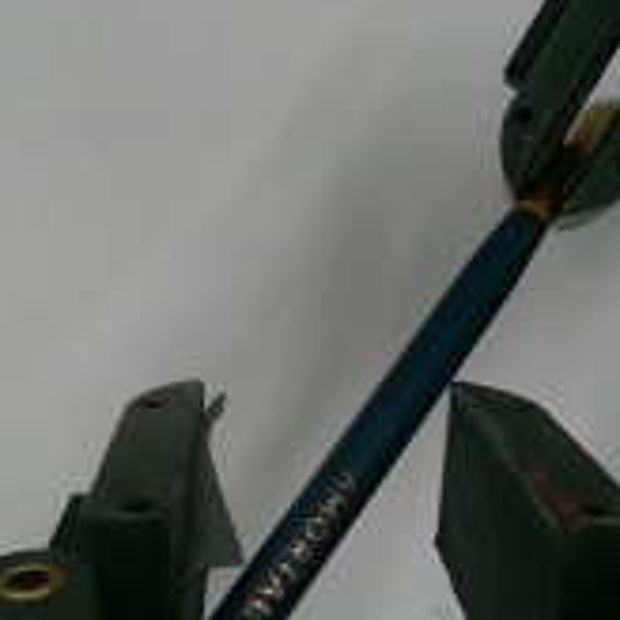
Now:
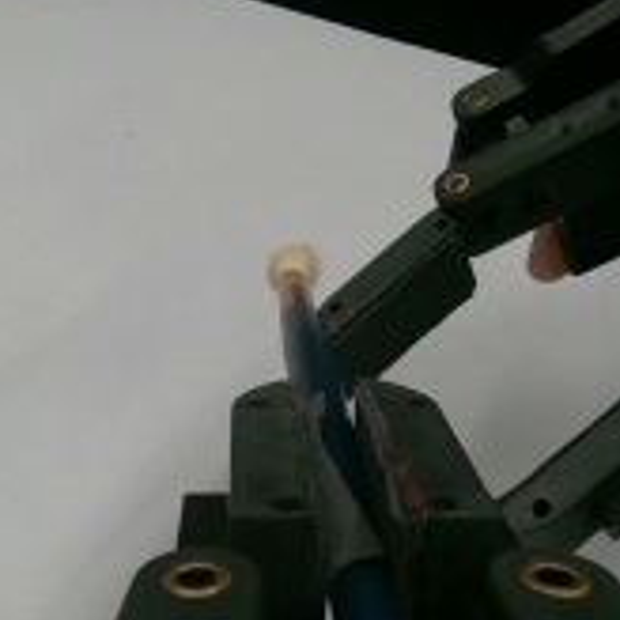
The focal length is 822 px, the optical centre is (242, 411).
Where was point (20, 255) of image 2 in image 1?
out of view
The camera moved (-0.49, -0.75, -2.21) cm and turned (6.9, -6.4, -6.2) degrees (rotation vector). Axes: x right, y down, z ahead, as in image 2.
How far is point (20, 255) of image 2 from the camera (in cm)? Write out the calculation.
Same point in image 1: out of view, so can't triangulate
Depth ≈ 32.6 cm
